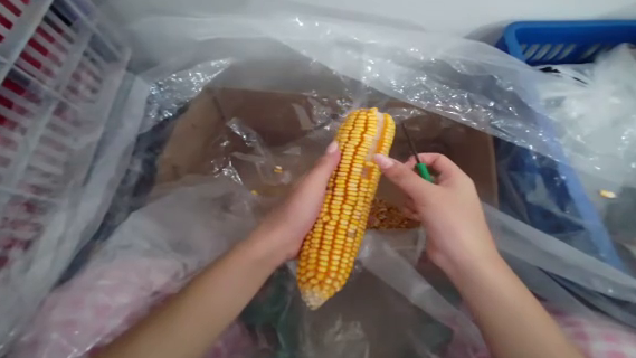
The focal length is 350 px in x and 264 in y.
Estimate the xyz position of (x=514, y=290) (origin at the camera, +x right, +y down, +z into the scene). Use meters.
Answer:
(0.121, 0.089, 0.226)

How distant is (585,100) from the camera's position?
15.94 inches

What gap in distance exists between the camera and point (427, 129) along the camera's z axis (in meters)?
0.525

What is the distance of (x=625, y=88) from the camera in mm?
395

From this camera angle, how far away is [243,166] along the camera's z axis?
0.493 metres

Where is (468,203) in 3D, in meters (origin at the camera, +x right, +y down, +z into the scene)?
(0.107, 0.022, 0.251)

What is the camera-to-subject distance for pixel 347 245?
0.894 ft

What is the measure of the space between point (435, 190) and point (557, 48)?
462 millimetres

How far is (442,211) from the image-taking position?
243mm

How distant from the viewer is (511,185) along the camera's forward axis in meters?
0.400

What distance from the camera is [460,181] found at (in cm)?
26.5

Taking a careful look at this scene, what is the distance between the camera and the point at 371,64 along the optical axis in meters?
0.315

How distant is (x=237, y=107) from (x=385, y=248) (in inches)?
14.34

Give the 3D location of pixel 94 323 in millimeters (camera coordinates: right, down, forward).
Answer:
(-157, 133, 276)
